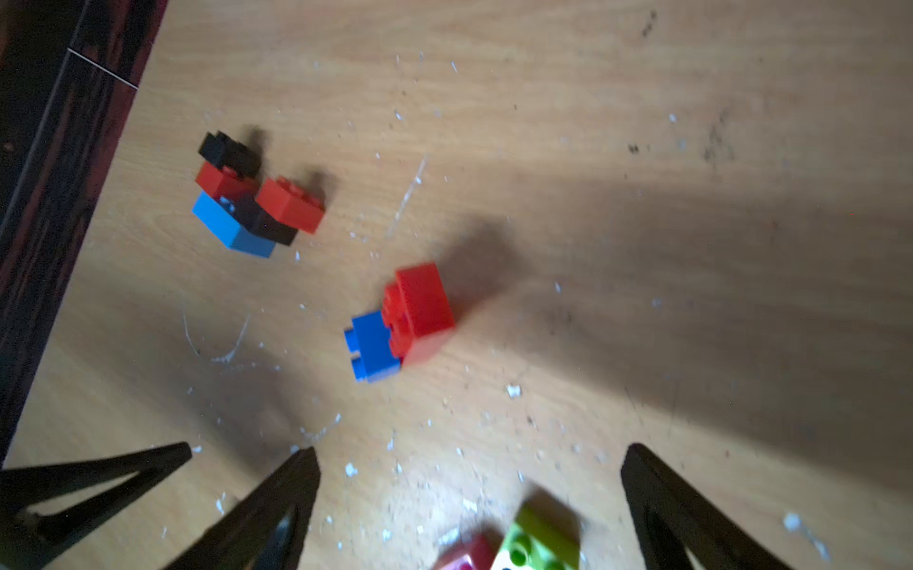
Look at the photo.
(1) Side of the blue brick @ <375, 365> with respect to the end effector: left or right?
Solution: For the blue brick @ <375, 365>, it's left.
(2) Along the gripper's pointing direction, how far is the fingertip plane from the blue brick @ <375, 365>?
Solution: That'd be 71 mm.
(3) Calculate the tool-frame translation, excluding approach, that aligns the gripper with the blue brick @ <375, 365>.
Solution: Move the gripper 46 mm left and 25 mm down.
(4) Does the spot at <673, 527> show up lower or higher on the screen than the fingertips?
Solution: The spot at <673, 527> is lower in the picture.
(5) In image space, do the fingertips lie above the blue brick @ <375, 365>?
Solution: No.
